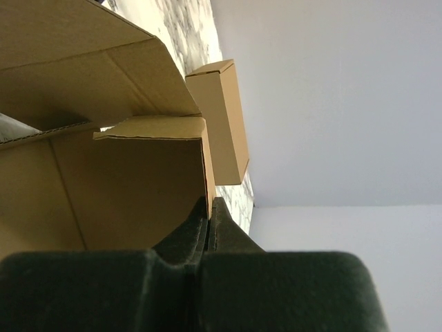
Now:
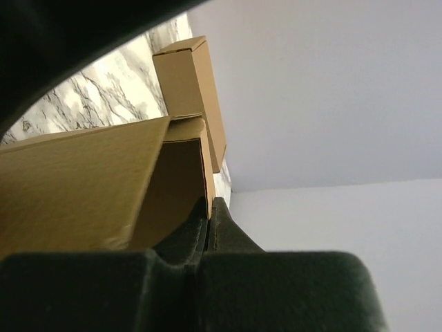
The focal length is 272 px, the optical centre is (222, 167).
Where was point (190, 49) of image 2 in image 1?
[218, 71]
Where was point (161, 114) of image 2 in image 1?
hidden
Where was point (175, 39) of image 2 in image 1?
[206, 62]
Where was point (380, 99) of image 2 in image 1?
[405, 121]
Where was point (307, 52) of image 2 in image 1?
[331, 75]
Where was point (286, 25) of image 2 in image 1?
[310, 50]
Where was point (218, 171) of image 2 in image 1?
[239, 183]
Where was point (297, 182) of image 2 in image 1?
[319, 200]
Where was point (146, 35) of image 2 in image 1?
[180, 59]
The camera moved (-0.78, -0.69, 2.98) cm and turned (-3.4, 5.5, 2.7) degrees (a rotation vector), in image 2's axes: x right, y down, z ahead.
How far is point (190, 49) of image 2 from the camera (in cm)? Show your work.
Match in image 1: (218, 71)
Lens distortion: small
Without the rotation = (218, 71) rotated by (3.4, -5.5, -2.7) degrees = (186, 53)
Shift in x = 186 - 190 = -4 px, too small to triangulate
Depth by eye ≈ 32.4 cm
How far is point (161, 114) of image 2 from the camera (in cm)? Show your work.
Match in image 1: hidden, so can't triangulate
Depth by eye ≈ 34.9 cm
